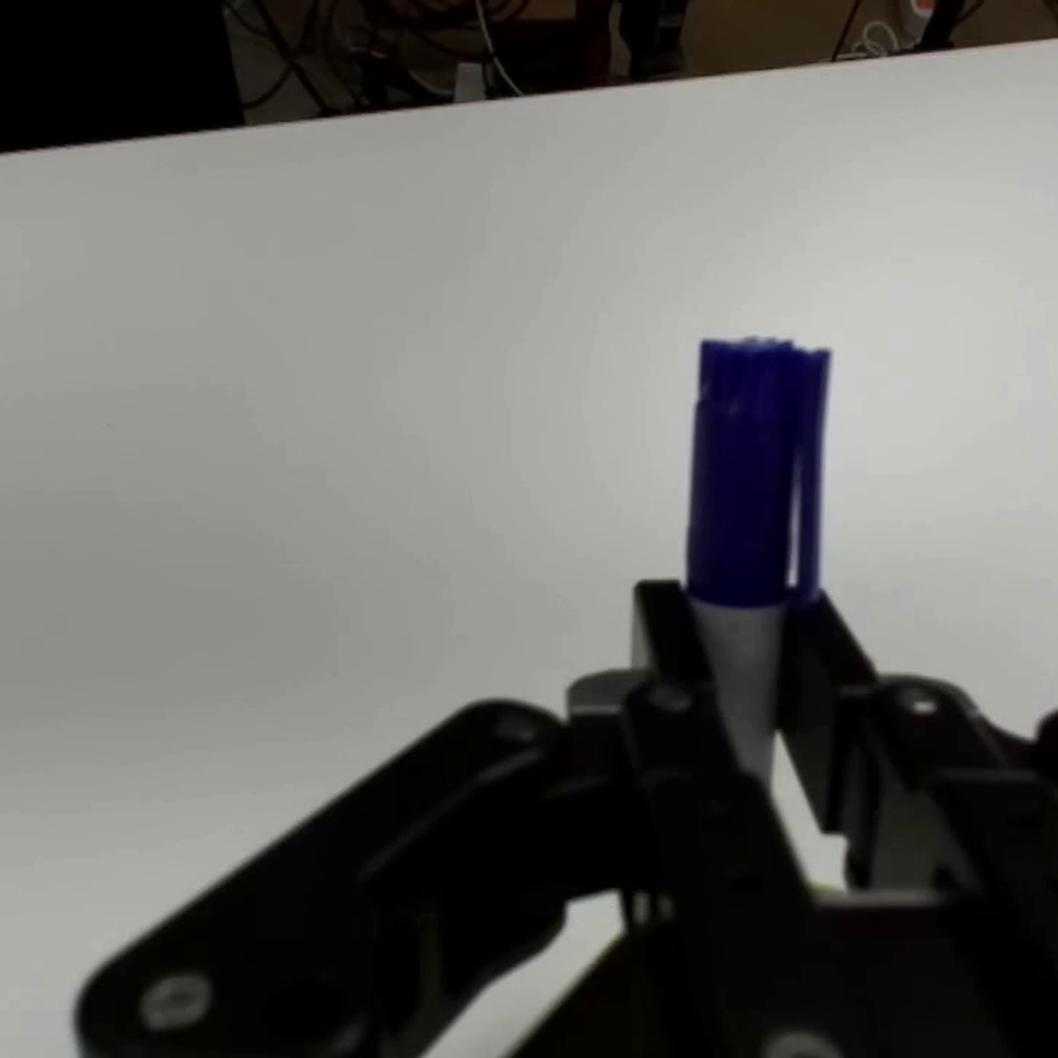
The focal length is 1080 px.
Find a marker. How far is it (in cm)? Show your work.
Location: (763, 376)
Opposite edges: (686, 556), (817, 563)
Size in pixels = √((817 − 686)² + (563 − 556)²) = 131 px
Actual size ≈ 1.9 cm
Depth = focal length × actual size / size in pixels = 1080 × 1.9 / 131 = 15.7 cm
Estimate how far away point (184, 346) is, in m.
0.362
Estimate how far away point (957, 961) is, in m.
0.089
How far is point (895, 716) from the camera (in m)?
0.125
